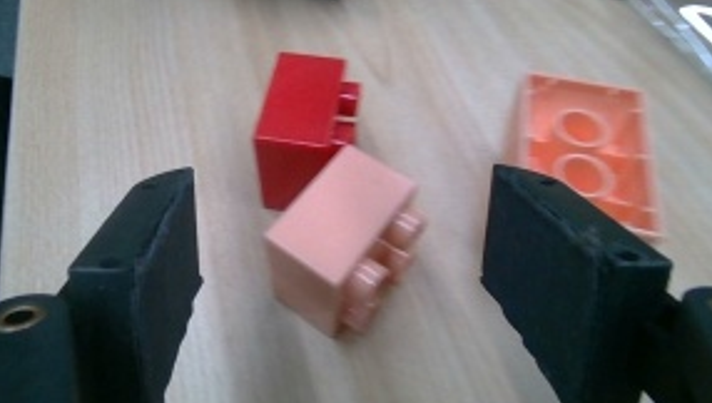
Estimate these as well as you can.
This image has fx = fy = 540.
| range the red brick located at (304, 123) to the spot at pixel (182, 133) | 2.2 inches |
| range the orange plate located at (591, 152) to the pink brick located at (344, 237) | 2.8 inches |
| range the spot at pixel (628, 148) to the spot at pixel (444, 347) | 2.7 inches |
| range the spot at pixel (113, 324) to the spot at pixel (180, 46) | 5.8 inches |
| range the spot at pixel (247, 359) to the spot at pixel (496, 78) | 4.8 inches |
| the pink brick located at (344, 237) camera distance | 4.6 inches |
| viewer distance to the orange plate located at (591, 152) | 5.7 inches |
